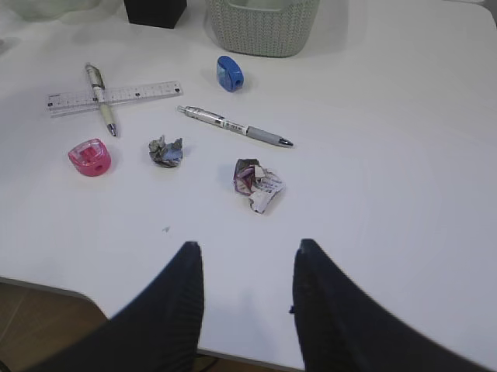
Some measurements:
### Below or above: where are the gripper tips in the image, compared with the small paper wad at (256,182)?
In the image, the gripper tips are below the small paper wad at (256,182).

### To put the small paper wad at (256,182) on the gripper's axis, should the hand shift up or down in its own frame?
In the gripper's frame, pointing straight at the small paper wad at (256,182) requires the gripper to move down.

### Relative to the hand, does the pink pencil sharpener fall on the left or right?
Measured against the claw, the pink pencil sharpener lies left.

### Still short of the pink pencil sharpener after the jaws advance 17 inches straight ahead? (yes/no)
No.

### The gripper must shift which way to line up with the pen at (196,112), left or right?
In the photo, the pen at (196,112) is found to the left of the gripper.

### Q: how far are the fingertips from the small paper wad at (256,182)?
From the end effector fingertips to the small paper wad at (256,182) it is 10.6 inches.

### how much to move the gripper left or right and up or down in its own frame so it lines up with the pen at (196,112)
The alignment correction needed for the pen at (196,112) in the tool frame is 2.1 inches to the left and 2.1 inches down.

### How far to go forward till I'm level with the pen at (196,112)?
Depth-wise, along the approach, the pen at (196,112) lies in front of the fingers by 13.8 inches.

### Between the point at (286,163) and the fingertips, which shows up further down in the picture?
In the picture, the fingertips appear further down.

